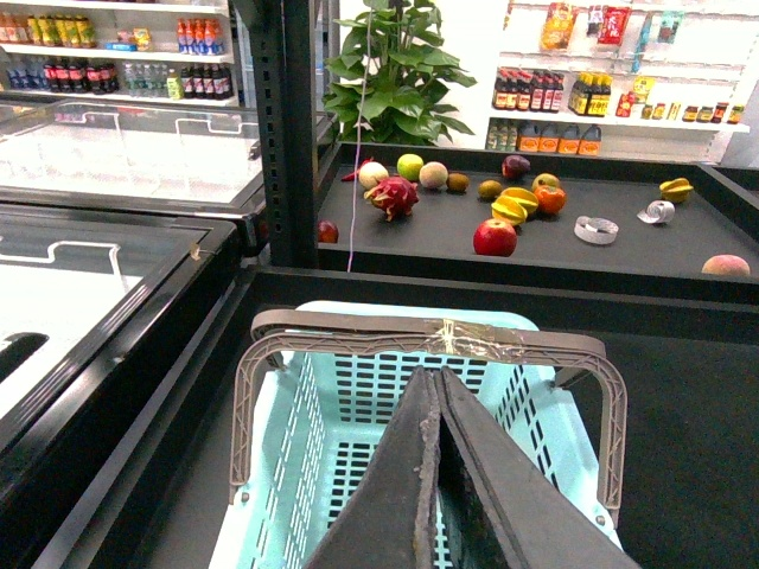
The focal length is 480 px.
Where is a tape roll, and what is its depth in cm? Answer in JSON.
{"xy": [594, 230], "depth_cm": 121.7}
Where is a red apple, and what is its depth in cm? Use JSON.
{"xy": [493, 240], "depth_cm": 107.3}
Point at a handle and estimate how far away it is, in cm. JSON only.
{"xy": [278, 331], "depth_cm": 37.2}
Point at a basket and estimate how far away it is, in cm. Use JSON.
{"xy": [323, 414], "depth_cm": 65.0}
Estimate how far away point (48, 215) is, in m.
0.890
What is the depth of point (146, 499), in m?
0.520
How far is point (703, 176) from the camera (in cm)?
152.1
